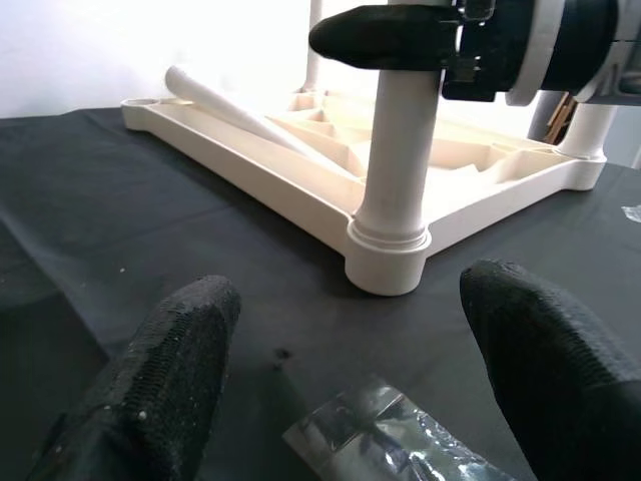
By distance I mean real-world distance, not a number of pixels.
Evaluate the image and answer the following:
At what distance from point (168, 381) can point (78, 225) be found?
32.1cm

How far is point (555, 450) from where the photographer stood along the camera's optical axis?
0.222 feet

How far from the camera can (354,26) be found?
0.595 feet

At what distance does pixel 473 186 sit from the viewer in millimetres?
422

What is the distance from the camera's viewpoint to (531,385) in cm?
7.3

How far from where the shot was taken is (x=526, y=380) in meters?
0.075

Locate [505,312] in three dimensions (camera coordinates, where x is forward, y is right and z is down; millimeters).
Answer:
(81, 36, 14)

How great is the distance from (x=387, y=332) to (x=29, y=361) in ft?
0.626

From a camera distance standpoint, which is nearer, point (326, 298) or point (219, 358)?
point (219, 358)

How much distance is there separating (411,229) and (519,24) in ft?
0.396

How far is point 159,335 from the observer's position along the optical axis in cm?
6.8

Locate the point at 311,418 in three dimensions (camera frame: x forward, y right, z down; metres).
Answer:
(0.184, -0.005, 0.080)

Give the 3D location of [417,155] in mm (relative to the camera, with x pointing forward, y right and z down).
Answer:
(229, 53, -48)

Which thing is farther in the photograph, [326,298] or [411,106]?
[326,298]

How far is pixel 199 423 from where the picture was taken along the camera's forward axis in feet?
0.242

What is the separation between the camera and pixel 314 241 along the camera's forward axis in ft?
1.062

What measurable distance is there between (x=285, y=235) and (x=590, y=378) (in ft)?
0.913

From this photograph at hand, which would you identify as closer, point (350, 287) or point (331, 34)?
point (331, 34)

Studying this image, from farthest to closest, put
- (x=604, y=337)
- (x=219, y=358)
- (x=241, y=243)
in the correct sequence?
1. (x=241, y=243)
2. (x=219, y=358)
3. (x=604, y=337)

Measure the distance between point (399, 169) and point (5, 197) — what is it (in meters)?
0.362

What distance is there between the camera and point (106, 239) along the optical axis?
0.312 meters

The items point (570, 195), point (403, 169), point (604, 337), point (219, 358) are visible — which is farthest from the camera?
point (570, 195)

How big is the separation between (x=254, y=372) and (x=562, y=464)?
0.162 m
